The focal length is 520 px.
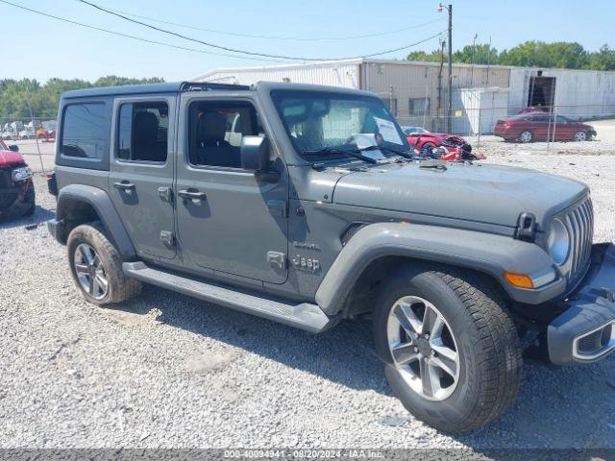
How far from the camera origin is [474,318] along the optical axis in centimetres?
275

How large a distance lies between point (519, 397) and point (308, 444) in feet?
4.69

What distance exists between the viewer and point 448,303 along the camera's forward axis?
111 inches

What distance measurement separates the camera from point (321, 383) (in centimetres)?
363

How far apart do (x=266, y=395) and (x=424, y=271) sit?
4.58ft

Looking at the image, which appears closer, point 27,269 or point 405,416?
point 405,416

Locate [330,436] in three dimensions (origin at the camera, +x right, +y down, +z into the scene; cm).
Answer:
(13, 121, 304)

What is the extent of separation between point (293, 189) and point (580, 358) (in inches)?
76.6

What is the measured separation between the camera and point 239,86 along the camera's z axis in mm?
3930

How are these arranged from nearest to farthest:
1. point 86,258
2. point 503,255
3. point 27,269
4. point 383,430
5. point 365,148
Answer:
point 503,255, point 383,430, point 365,148, point 86,258, point 27,269

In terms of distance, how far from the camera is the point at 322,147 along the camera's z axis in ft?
12.5

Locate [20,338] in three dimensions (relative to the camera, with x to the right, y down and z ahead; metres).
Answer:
(-2.48, 0.93, 4.49)

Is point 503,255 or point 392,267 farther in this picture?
point 392,267

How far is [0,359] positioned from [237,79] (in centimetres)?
3228

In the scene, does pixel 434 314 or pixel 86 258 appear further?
pixel 86 258

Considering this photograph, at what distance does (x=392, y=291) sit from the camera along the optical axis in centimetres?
311

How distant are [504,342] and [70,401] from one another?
2.79 meters

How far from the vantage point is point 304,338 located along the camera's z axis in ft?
14.1

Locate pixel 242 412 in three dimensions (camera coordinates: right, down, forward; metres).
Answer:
(-0.41, 1.16, 3.31)

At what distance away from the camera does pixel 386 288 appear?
3154 millimetres

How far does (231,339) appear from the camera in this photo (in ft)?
14.2

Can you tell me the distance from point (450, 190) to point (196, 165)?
1.99 m

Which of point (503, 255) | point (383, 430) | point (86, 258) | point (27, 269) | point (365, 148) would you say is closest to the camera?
point (503, 255)
